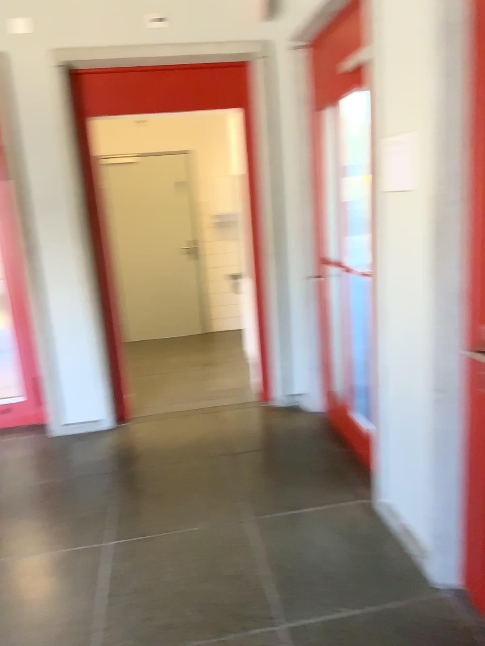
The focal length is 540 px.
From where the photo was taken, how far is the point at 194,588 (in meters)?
2.16

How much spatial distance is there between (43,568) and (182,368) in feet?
8.93

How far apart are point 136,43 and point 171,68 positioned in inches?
10.3

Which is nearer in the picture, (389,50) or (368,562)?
(389,50)

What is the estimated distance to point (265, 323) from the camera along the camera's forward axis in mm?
3898

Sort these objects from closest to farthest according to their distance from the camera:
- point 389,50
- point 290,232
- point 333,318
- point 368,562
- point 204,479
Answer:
point 389,50 → point 368,562 → point 204,479 → point 333,318 → point 290,232

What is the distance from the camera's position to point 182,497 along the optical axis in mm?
2830

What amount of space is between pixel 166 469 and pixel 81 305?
1254 mm

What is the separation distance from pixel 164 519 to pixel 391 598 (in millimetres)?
1126

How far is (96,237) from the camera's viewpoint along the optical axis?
3584mm

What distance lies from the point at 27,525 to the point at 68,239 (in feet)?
5.76

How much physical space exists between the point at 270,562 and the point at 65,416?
80.3 inches

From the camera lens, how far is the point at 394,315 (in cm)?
232

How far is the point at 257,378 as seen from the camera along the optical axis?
4.11 meters

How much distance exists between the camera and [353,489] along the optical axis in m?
2.77

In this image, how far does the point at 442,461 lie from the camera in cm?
198

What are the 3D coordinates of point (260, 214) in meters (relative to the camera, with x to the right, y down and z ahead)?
(0.13, -0.71, 3.74)

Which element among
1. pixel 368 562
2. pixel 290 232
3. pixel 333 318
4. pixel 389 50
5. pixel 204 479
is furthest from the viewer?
pixel 290 232

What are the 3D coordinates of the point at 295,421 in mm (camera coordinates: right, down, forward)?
(373, 726, 3699)

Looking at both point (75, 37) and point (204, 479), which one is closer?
point (204, 479)

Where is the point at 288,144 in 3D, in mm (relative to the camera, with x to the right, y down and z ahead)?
(310, -1144, 3574)

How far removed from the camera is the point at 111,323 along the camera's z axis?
3738 millimetres

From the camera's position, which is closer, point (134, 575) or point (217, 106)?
point (134, 575)
